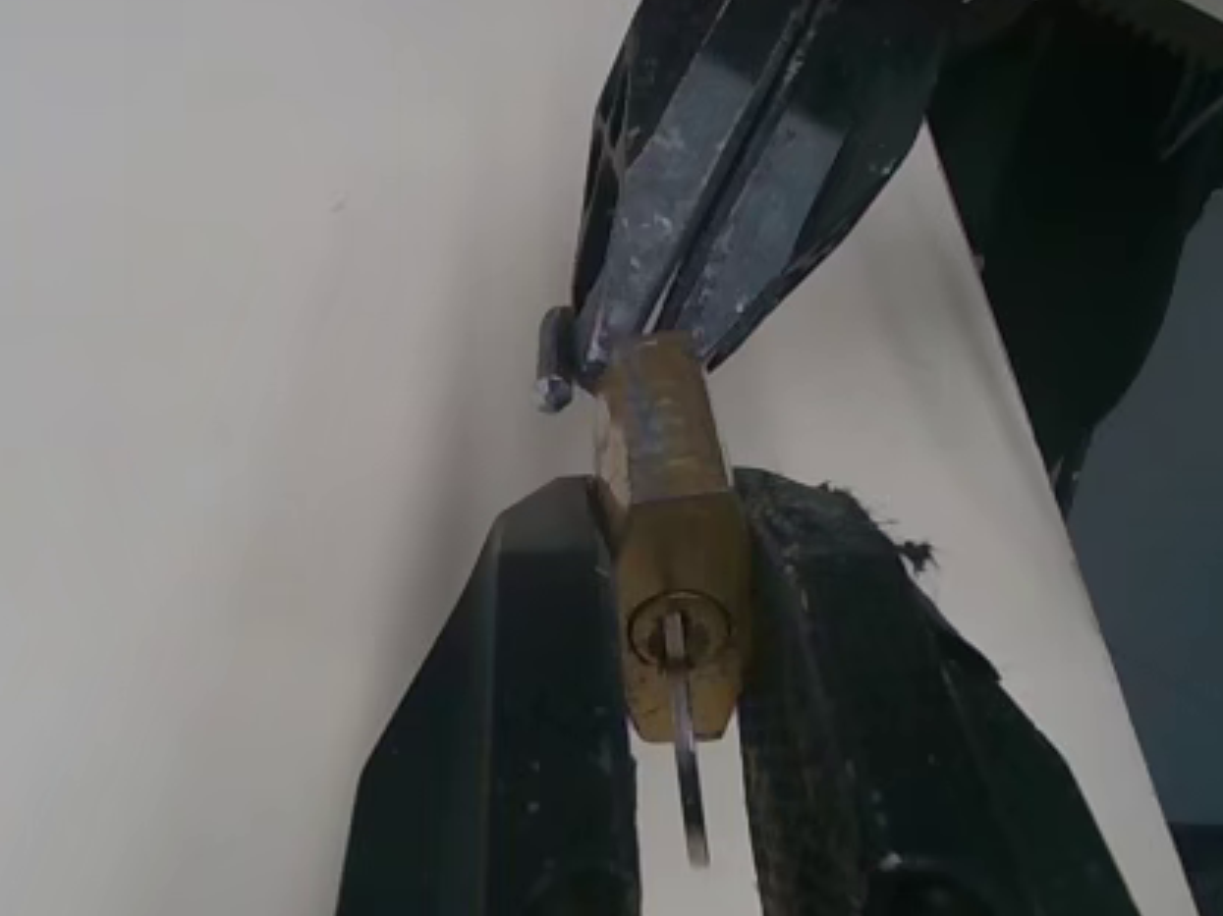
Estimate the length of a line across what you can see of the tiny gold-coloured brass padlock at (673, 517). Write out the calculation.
True size ≈ 3.4 cm
Edge pixels: (649, 338), (703, 737)
Size in the image = sqrt((703 - 649)^2 + (737 - 338)^2) = 403 px
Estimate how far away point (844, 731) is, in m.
0.066
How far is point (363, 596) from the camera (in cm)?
23.6
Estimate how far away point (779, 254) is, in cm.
11.7
